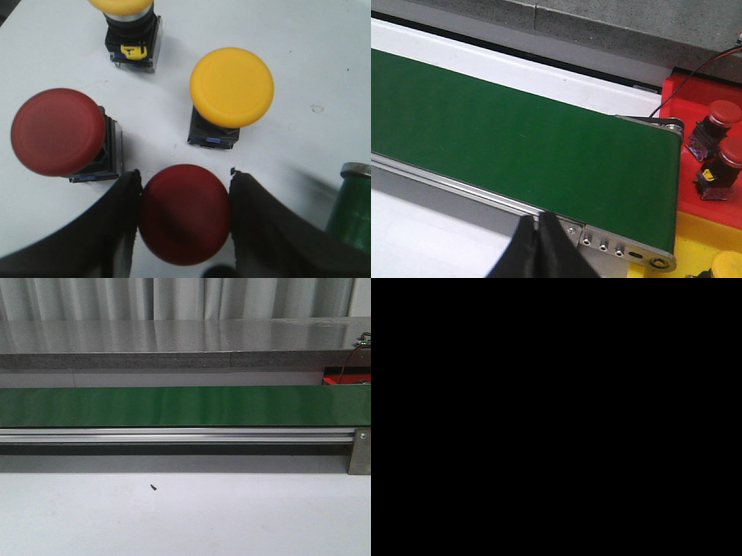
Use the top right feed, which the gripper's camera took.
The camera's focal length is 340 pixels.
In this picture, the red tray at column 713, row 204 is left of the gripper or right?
Right.
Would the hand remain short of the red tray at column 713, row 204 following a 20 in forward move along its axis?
No.
